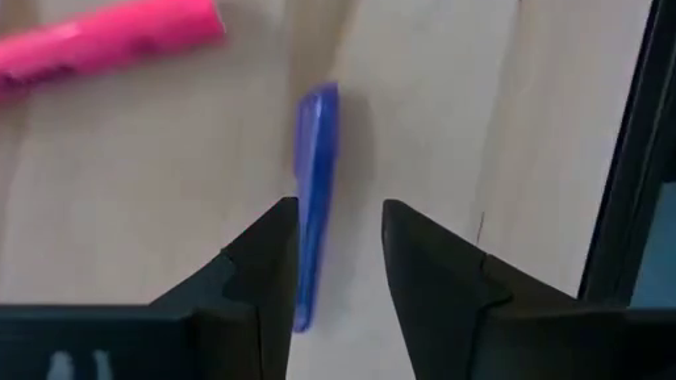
Would moving the gripper leftward in the image take it from the pink marker at (44, 59) toward the purple marker at (313, 203)?
a. yes
b. no
b. no
If the pink marker at (44, 59) is the target, which direction of camera turn would worsen the aim, left or right?
a. right
b. left
a. right
